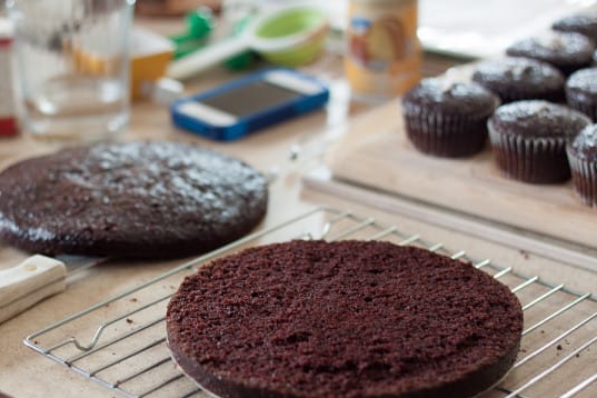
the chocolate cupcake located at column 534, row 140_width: 0.062 meters
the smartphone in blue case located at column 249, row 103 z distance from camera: 1.132 meters
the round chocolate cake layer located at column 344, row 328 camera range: 0.793 meters
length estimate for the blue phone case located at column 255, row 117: 0.114 meters
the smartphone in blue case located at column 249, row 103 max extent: 0.115 meters
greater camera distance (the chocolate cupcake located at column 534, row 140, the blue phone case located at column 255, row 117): the blue phone case
